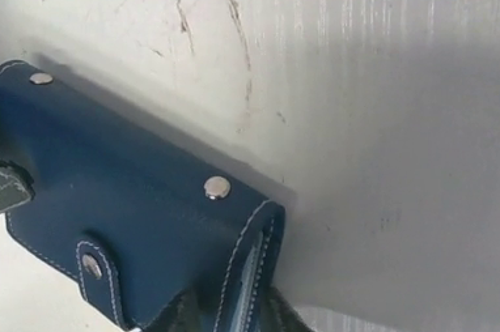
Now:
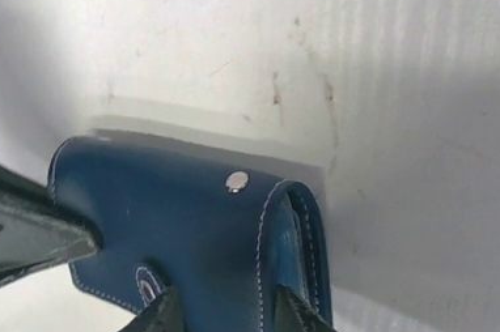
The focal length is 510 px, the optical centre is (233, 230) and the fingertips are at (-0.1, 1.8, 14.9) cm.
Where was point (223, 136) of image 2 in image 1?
[138, 76]
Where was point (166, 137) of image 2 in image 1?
[86, 76]
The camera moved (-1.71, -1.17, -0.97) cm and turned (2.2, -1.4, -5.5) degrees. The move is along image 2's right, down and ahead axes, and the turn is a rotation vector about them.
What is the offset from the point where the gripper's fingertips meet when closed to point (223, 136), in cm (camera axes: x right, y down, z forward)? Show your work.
Match in image 1: (138, 76)
Lens distortion: small
With the camera's turn undone = (138, 76) rotated by (-2.2, 1.4, 5.5) degrees = (166, 90)
Disparity in x = 166 − 223 = -57 px
Pixels from centre = 166 − 233 = -67 px
Depth = (focal length × move right − pixels from centre × move ahead) / disparity = (510 × (-1.71) − (-67) × (-0.97)) / (-57) = (-872.1 − 64.99) / (-57) = -937.09 / (-57) = 16.4 cm
Right of the camera = (x − centre x) × depth / focal length = (223 − 233) × 16.4 / 510 = -0.3 cm
Down from the camera = (y − centre y) × depth / focal length = (136 − 230) × 16.4 / 510 = -3.0 cm
Offset = (right, down, depth) − fingertips = (-0.3, -3.0, 16.4) − (-0.1, 1.8, 14.9) = (-0.2, -4.8, 1.5) cm
Would closing now pinch that exact spot? no
